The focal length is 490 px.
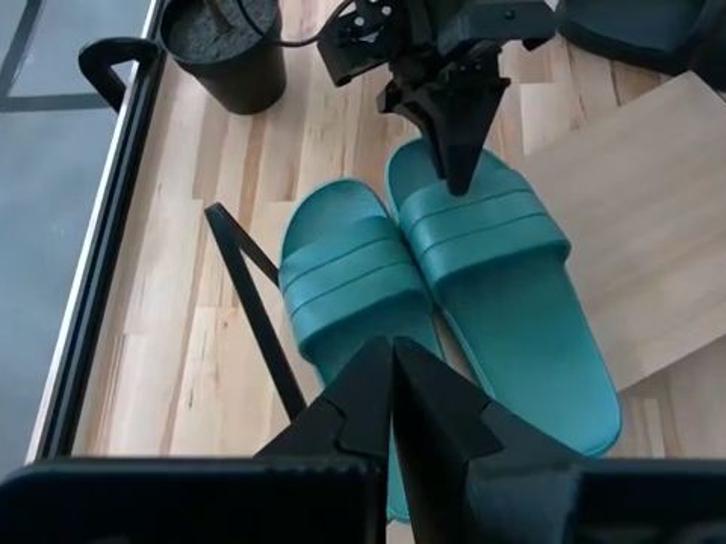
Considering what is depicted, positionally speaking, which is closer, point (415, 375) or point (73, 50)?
point (415, 375)

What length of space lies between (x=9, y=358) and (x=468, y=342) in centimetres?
162.2

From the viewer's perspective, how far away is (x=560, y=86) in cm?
49.5

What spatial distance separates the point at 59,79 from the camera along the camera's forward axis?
6.156 feet

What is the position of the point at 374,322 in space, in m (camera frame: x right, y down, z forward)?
(0.007, 0.034, 0.330)

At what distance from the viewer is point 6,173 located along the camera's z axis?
173.6 cm

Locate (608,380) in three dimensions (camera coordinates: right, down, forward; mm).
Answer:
(161, 71, 321)

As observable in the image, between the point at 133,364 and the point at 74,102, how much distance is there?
1778mm

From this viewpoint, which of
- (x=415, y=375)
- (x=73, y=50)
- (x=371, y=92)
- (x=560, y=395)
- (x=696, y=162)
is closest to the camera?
(x=415, y=375)

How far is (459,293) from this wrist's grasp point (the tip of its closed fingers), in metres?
0.240

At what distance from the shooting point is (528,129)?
1.586 ft

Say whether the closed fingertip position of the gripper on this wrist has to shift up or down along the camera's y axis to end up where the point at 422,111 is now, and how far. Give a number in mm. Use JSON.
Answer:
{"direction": "up", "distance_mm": 130}

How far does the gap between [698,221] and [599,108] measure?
16.4 centimetres

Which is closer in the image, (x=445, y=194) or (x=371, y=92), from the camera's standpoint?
(x=445, y=194)

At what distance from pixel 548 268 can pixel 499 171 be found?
8.0 cm

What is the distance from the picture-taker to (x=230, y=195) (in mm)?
507

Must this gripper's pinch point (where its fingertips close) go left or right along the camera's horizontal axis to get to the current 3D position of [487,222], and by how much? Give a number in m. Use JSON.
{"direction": "right", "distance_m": 0.077}

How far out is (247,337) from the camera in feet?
1.473

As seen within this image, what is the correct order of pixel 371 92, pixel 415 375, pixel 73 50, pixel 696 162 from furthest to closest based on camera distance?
pixel 73 50
pixel 371 92
pixel 696 162
pixel 415 375

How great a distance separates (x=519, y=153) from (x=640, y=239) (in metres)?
0.147

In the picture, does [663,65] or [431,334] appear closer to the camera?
[431,334]

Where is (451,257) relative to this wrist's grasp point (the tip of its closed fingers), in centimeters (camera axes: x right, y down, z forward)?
(5.1, -3.0, 22.0)

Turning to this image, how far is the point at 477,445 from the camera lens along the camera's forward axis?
0.201 feet

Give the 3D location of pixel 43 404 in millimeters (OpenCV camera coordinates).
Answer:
(-296, 122, 441)

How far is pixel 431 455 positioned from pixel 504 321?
0.281 metres

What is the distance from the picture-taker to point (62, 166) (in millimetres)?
1706

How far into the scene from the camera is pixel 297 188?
1.640 feet
